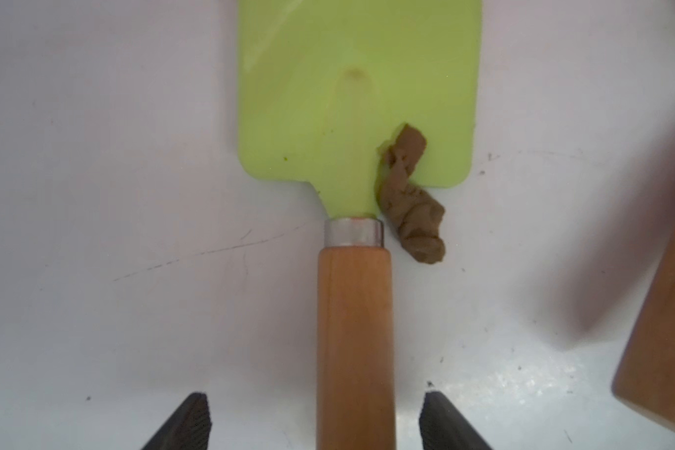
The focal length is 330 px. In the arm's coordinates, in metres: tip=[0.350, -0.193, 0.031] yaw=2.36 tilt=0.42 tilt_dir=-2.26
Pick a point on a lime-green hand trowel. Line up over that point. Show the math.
Lime-green hand trowel: at (356, 65)
Going straight down, the gripper lands at: (317, 413)
Gap right in the image ≈ 0.012 m
Gap up in the image ≈ 0.093 m
Image right, in the arm's axes = (cos(yaw), sin(yaw)) = (cos(2.36), sin(2.36)) = (-0.710, 0.704)
Image up, in the arm's axes = (-sin(yaw), cos(yaw)) = (-0.704, -0.710)
Move = gap right × image right + gap up × image up = 0.012 × (-0.710, 0.704) + 0.093 × (-0.704, -0.710) = (-0.074, -0.058) m
New position = tip + move = (0.350, -0.193) + (-0.074, -0.058) = (0.276, -0.251) m
Length of the move = √((-0.074)² + (-0.058)²) = 0.094 m
Lined up already (within 0.02 m)? 0.094 ≥ 0.02, so no
